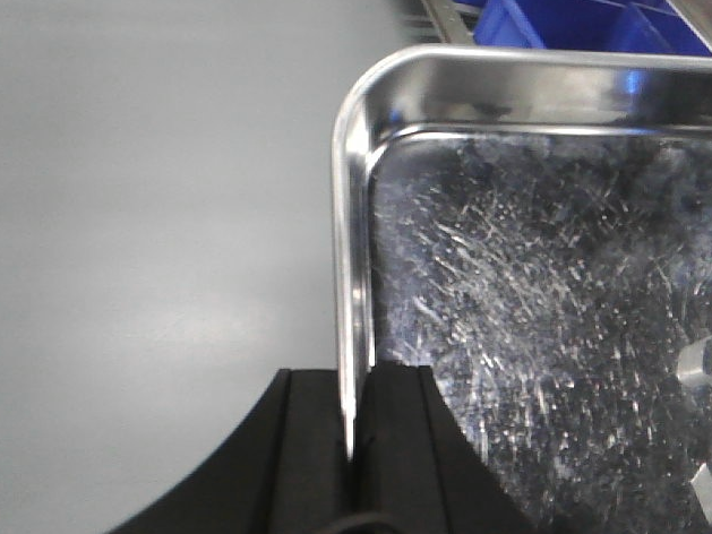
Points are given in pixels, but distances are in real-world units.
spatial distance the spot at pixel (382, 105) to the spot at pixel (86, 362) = 116.2 centimetres
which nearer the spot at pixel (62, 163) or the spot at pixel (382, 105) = the spot at pixel (382, 105)
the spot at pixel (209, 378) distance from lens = 117.5 centimetres
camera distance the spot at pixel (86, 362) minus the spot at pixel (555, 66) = 98.2 centimetres
